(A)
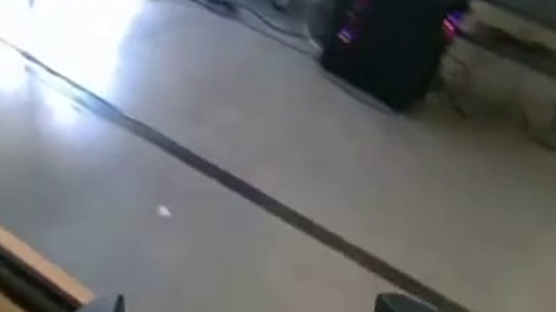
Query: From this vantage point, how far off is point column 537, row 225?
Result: ~2.22 meters
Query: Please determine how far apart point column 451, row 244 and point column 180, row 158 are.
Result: ~0.87 meters
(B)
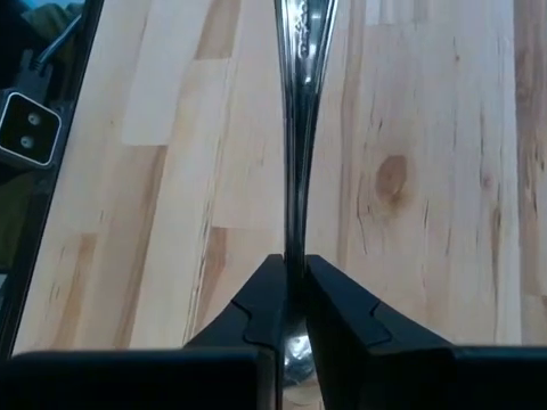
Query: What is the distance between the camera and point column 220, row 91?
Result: ~0.26 meters
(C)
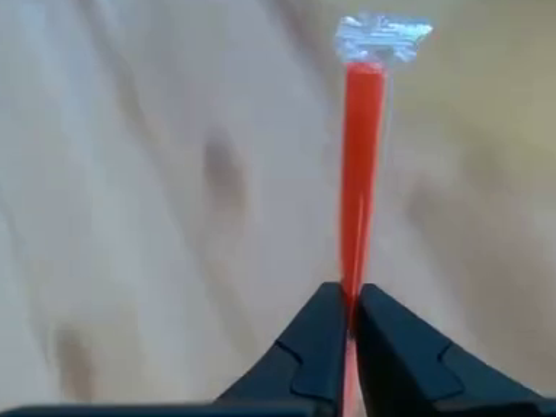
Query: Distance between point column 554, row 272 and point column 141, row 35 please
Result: ~0.26 meters
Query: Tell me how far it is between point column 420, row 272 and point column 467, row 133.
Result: ~0.08 meters
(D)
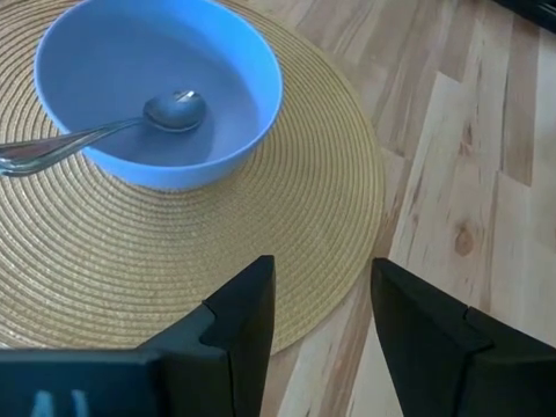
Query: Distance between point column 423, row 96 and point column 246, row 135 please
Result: ~0.24 meters
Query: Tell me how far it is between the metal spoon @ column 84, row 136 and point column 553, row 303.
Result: ~0.40 meters
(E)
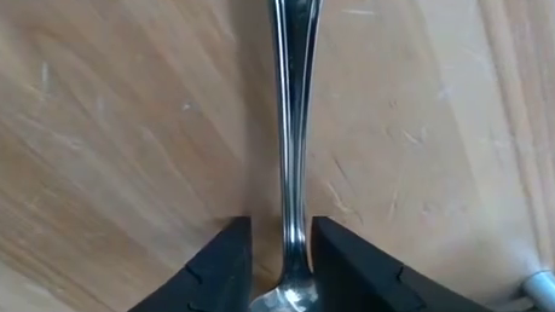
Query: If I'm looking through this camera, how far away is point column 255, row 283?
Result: ~0.11 meters
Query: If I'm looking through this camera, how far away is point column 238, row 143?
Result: ~0.09 meters
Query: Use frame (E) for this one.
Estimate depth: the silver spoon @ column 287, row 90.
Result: ~0.08 meters
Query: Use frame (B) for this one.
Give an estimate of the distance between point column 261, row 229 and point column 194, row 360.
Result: ~0.19 meters
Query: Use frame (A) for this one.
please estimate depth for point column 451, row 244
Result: ~2.00 meters
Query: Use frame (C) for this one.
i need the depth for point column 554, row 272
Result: ~0.21 meters
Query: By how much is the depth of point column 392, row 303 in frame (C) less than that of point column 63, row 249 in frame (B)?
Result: 0.17 meters
